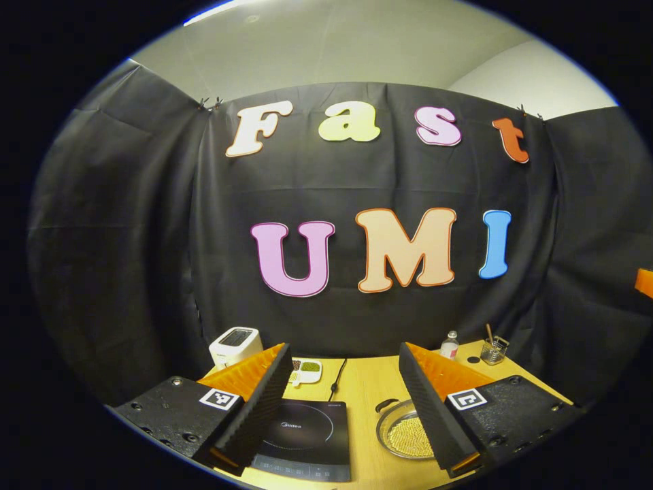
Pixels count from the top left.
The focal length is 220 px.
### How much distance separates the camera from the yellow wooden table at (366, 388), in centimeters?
~53.9 cm.

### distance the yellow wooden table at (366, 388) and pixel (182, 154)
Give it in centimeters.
~121.4 cm.

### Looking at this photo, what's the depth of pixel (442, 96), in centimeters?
~63.9 cm.

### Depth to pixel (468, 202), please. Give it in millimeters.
~660 mm.

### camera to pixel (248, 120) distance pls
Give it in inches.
~28.6 in.

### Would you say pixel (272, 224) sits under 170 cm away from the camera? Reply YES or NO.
YES.

